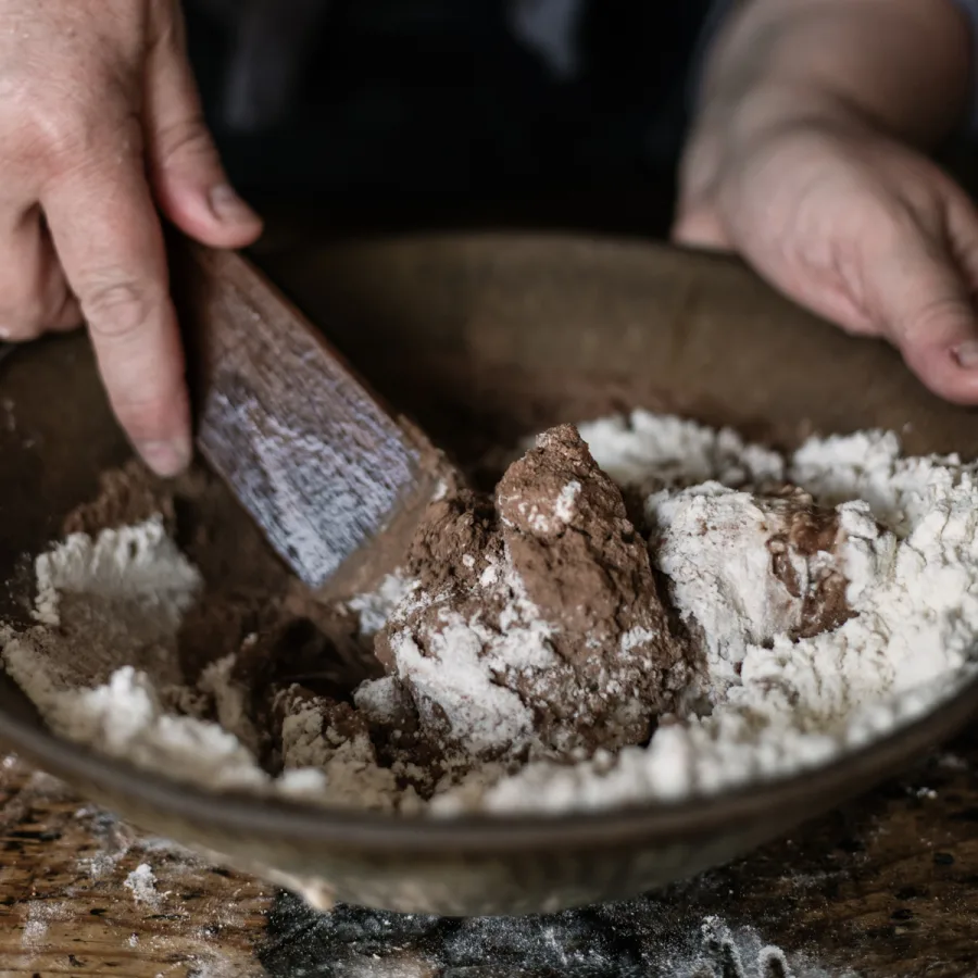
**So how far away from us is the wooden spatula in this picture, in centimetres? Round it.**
40

